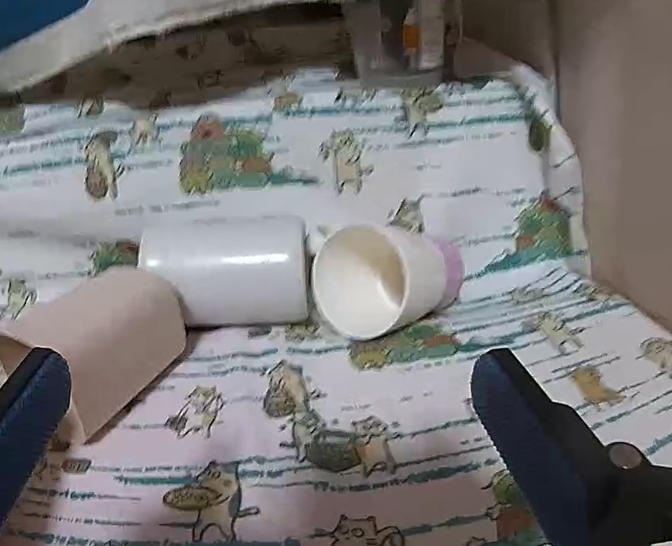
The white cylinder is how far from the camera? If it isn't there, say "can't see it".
I'd say 311 mm.
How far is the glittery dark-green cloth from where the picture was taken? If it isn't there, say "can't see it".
can't see it
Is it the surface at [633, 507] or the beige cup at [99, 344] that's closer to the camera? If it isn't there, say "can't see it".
The surface at [633, 507], by the look of it.
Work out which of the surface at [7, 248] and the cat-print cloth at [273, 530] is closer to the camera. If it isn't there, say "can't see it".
That's the cat-print cloth at [273, 530].
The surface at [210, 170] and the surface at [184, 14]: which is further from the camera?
The surface at [210, 170], it's more distant.
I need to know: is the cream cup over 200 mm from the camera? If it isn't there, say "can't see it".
Yes
